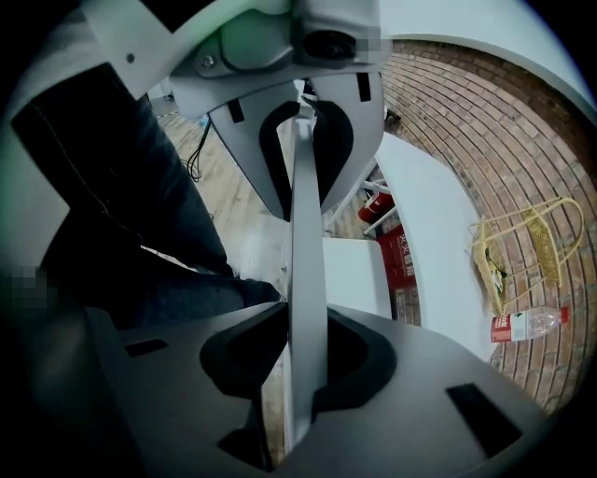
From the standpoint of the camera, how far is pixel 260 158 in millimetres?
75

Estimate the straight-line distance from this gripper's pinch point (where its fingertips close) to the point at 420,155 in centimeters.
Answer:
70.0

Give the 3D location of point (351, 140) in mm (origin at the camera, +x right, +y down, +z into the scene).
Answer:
(29, -55, 69)

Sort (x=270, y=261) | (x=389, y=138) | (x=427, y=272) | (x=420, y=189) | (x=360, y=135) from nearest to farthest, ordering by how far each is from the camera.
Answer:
(x=360, y=135) < (x=427, y=272) < (x=420, y=189) < (x=389, y=138) < (x=270, y=261)

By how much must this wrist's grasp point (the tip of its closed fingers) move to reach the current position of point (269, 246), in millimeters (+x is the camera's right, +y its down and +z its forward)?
(-199, 15, 829)

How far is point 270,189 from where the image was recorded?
9.5 centimetres

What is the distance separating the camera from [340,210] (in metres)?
0.811

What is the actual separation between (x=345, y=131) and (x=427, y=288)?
23.7cm

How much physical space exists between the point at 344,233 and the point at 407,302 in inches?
26.17

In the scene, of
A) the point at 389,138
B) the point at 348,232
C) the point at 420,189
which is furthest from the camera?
the point at 348,232

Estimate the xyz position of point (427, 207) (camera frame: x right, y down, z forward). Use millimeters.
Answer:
(319, -72, 280)

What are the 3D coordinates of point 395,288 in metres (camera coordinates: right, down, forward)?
(0.534, 0.290, 0.675)

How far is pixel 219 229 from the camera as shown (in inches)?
36.04

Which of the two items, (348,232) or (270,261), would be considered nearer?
(270,261)

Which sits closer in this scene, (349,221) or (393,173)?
(393,173)

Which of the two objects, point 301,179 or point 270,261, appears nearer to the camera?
point 301,179

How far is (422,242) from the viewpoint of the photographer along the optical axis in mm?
227

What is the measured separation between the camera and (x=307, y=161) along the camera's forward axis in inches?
4.21

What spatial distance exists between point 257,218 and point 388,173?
868 millimetres

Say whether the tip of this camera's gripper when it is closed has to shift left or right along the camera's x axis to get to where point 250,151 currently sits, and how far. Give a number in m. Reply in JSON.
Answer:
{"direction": "left", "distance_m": 0.021}

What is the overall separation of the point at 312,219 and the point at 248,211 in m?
1.008

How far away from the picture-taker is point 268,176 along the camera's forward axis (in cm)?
8.6

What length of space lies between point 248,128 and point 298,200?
0.176 ft

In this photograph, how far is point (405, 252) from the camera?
63.8 centimetres

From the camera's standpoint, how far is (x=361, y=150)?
73 millimetres

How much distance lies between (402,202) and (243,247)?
88.1 centimetres

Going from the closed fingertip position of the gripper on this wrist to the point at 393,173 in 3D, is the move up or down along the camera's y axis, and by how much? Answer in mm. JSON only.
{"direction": "up", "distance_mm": 217}
